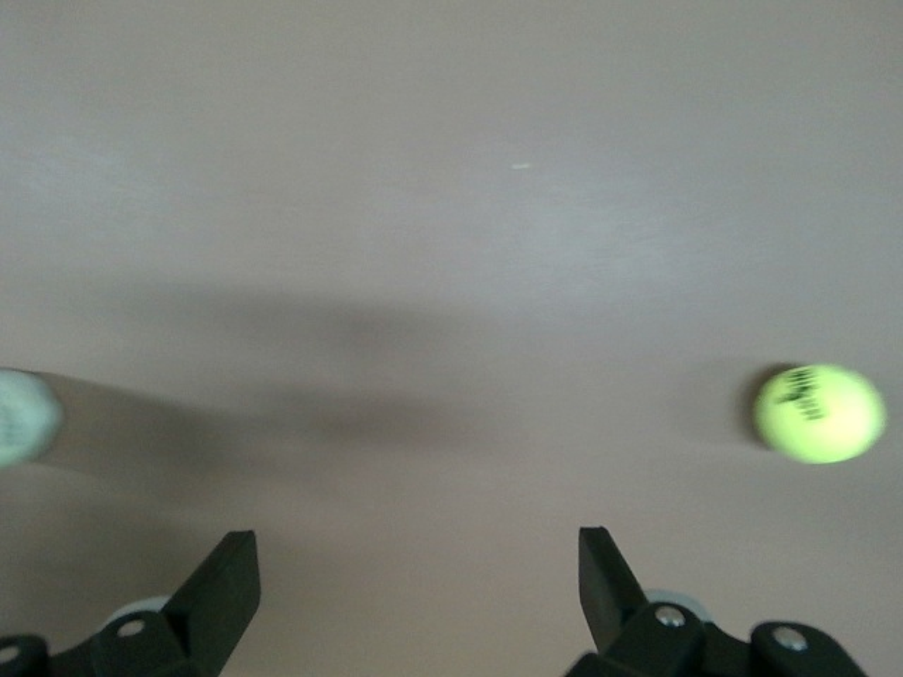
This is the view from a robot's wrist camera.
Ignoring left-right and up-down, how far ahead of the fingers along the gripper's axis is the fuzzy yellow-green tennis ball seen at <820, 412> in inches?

7.5 inches

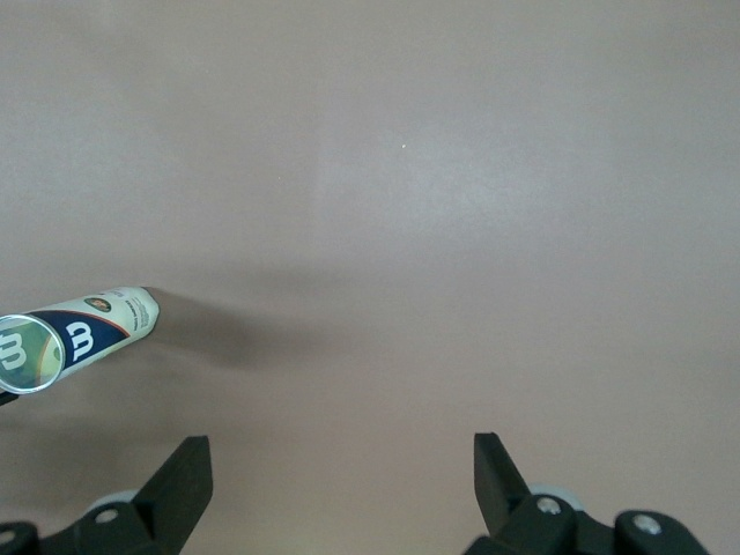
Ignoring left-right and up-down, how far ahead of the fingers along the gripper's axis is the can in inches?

10.9 inches

